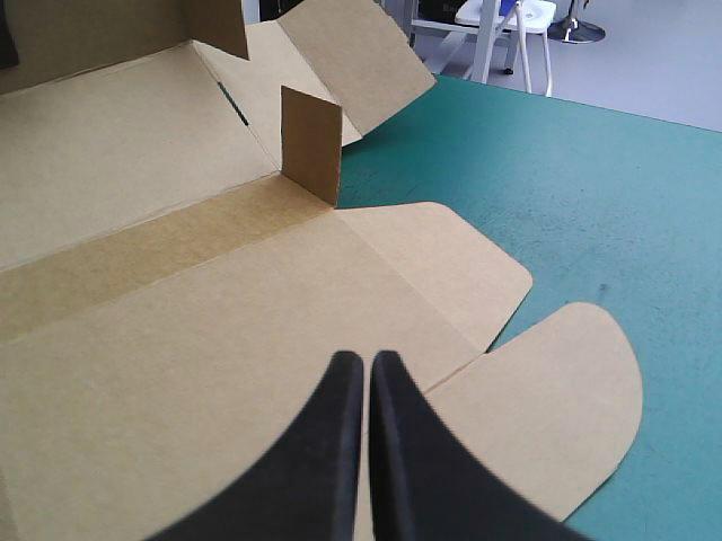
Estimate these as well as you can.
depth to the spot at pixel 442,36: 287.6 cm.
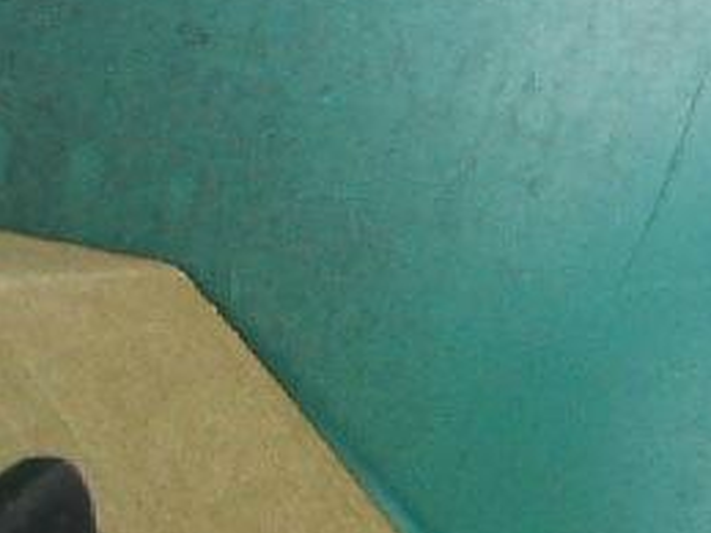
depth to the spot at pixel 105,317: 22.7 cm.
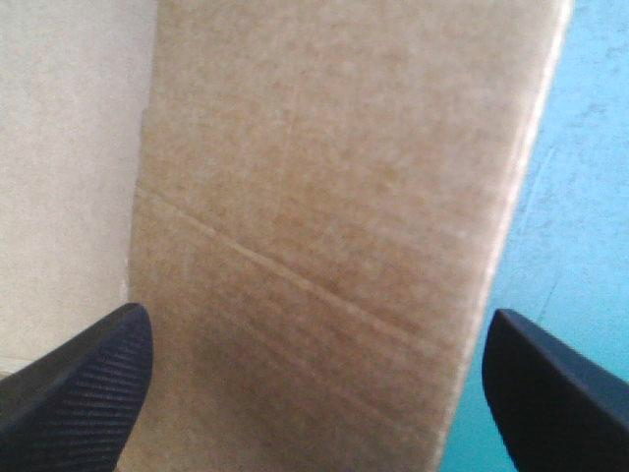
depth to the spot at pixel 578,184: 18.1 cm.
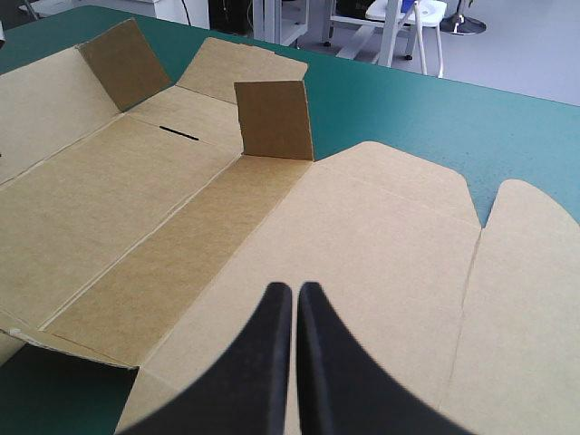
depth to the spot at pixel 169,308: 34.5 cm.
